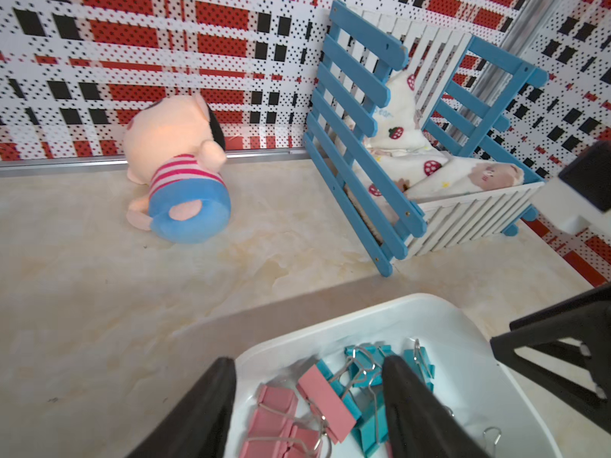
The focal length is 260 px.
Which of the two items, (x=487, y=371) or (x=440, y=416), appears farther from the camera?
(x=487, y=371)

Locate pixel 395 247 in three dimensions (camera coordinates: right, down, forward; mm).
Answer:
(109, 20, 309)

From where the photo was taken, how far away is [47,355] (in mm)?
210

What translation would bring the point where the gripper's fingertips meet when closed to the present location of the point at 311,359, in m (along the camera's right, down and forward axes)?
(0.005, 0.066, 0.149)

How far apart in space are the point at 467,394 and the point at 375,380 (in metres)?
0.097

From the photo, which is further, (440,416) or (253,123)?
(253,123)

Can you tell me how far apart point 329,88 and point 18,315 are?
0.425m

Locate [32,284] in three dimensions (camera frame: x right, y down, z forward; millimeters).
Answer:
(-253, 48, 239)

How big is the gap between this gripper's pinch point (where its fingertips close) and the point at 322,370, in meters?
0.151

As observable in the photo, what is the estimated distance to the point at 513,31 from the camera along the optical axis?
1.770 ft

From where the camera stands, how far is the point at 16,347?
0.208 metres

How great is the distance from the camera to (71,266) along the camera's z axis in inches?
10.12

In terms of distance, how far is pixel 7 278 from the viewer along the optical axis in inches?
9.36

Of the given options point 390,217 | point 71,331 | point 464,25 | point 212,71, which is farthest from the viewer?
point 464,25

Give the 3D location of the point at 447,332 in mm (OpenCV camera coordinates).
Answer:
(148, 101, 268)

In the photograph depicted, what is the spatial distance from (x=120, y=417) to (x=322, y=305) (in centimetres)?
19.4

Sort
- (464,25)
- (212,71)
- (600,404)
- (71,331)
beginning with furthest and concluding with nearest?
(464,25) > (212,71) > (71,331) > (600,404)

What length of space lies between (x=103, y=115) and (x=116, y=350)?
310mm

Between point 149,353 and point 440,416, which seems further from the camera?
point 149,353

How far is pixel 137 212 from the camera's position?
0.833 feet

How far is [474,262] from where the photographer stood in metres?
0.395

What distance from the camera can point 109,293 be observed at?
25.0 cm

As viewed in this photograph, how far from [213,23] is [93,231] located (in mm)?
284

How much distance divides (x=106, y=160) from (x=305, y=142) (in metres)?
0.309

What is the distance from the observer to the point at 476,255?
0.408 meters

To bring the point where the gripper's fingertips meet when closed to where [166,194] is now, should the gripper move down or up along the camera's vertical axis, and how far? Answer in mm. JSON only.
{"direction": "up", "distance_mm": 81}

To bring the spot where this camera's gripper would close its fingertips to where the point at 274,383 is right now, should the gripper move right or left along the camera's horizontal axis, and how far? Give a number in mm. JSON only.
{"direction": "left", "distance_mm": 28}
